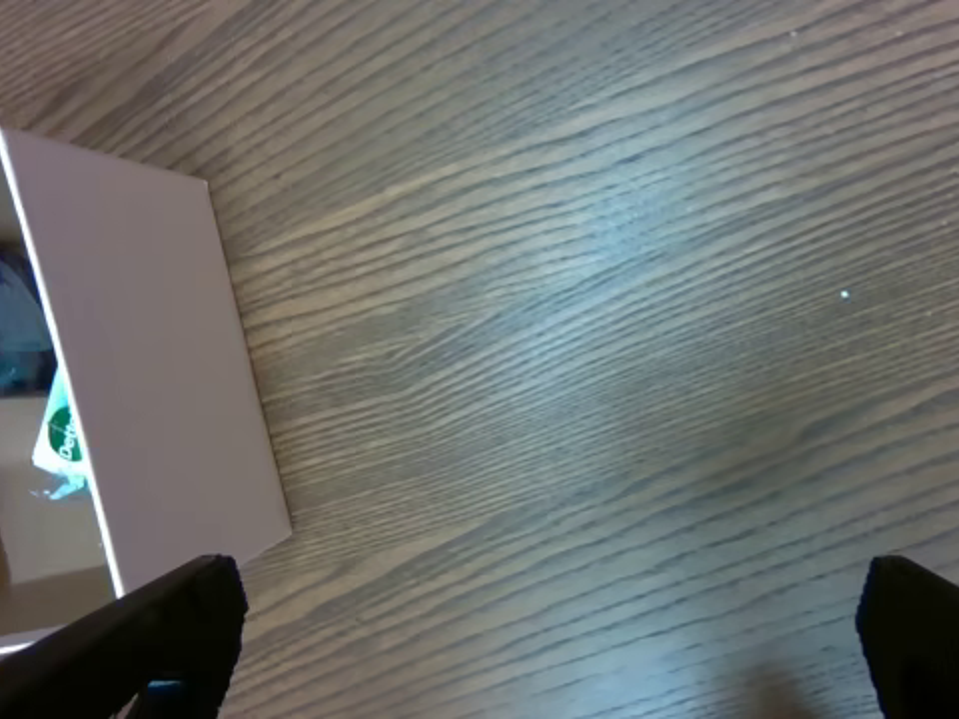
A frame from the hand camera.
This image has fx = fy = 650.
**Is the box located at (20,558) found on the right side of the jaws from the camera's view?**
No

**Tell me the along-axis distance from the gripper's tips to the box.**
21.0 cm

